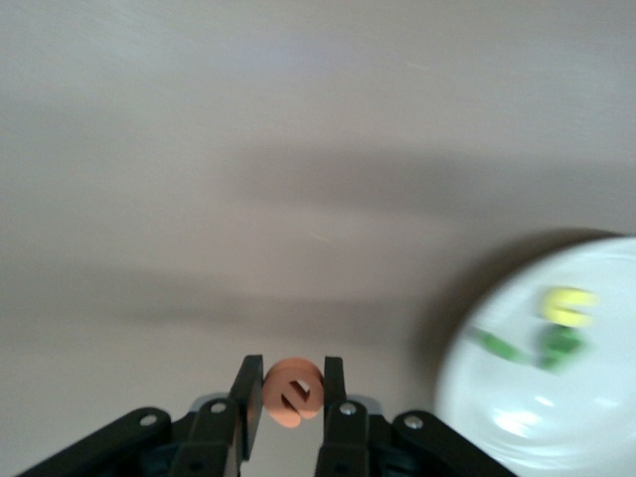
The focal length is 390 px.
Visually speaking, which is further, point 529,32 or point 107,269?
point 107,269

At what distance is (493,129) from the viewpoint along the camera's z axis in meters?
0.211

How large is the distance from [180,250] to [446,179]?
0.523ft

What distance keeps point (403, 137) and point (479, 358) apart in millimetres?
153

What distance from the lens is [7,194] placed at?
20.7cm

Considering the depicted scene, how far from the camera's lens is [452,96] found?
0.671ft

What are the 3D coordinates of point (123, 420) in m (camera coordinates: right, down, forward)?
(-0.057, 0.052, 0.110)

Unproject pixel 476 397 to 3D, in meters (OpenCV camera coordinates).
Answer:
(0.108, 0.109, 0.264)

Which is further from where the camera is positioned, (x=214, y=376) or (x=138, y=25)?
(x=214, y=376)

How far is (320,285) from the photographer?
0.237 m

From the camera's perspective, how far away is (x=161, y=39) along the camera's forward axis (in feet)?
0.614

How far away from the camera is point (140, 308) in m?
0.235

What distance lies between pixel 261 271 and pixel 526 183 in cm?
16.4

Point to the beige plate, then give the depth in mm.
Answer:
[537,416], 276 mm

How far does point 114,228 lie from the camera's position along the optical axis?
217mm

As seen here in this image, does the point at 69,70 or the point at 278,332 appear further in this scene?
the point at 278,332

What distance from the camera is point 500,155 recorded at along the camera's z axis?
0.216 m

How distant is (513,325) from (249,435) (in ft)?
0.620
